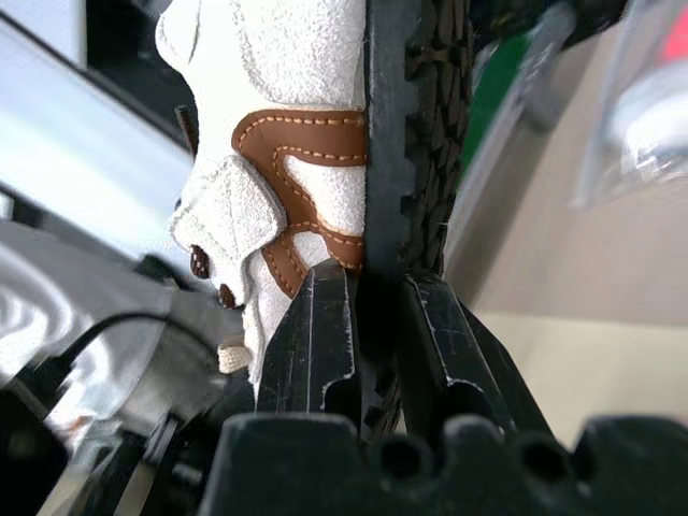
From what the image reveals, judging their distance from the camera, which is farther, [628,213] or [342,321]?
[628,213]

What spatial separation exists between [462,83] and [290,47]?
45 mm

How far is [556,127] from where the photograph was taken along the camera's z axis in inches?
17.50

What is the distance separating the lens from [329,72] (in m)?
0.08

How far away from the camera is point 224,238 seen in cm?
12.0

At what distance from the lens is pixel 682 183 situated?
297 millimetres

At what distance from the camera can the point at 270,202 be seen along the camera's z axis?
105 mm

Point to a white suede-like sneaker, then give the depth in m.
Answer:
[289,97], 0.089 m

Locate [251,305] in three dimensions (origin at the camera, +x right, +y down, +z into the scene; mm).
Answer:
(-27, 15, 131)

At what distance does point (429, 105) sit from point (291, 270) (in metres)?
0.06

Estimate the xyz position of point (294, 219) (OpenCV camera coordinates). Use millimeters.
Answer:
(-11, -9, 107)

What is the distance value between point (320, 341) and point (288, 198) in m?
0.05

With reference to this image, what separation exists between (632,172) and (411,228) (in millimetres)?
326

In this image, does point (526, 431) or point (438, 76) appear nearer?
point (526, 431)

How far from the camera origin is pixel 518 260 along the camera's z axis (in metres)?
0.38

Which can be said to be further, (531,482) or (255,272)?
(255,272)

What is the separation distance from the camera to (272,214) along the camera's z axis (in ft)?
0.35

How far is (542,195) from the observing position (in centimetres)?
40.6
